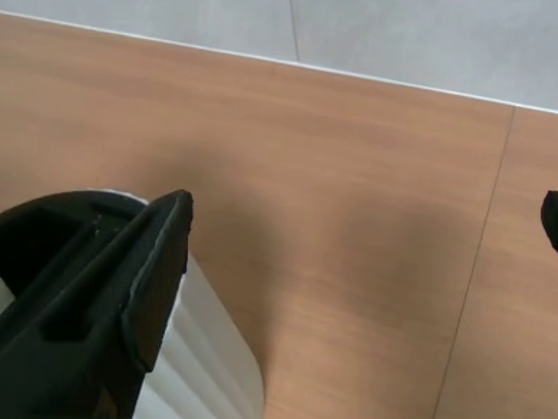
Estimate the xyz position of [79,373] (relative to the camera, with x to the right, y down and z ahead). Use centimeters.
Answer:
(-2.8, 2.3, 7.0)

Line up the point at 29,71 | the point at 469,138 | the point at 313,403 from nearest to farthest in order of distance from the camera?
1. the point at 313,403
2. the point at 469,138
3. the point at 29,71

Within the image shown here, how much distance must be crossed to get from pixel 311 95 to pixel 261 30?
0.395ft

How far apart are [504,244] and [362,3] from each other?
0.328 meters

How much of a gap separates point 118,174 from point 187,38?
0.275m

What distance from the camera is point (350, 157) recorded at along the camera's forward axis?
0.536 metres

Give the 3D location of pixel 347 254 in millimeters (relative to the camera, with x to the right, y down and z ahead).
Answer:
(67, 44, 454)

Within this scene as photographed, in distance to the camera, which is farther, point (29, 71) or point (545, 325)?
point (29, 71)

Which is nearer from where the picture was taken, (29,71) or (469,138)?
(469,138)

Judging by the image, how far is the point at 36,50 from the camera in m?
0.791

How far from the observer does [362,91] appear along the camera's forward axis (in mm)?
613

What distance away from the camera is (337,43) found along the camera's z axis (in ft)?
2.009

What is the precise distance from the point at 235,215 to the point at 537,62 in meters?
0.382

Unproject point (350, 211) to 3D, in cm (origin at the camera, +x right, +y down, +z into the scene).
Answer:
(7.5, 0.2, 48.7)

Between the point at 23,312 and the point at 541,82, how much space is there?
21.69 inches

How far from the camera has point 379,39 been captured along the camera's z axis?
578 mm

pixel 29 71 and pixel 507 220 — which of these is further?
pixel 29 71

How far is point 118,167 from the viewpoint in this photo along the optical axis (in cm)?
58.0

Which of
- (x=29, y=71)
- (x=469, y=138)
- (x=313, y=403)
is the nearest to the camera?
(x=313, y=403)

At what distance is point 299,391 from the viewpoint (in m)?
0.378

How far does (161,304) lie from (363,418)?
309mm

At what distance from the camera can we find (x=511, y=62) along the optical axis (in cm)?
51.9

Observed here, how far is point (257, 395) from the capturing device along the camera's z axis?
357mm
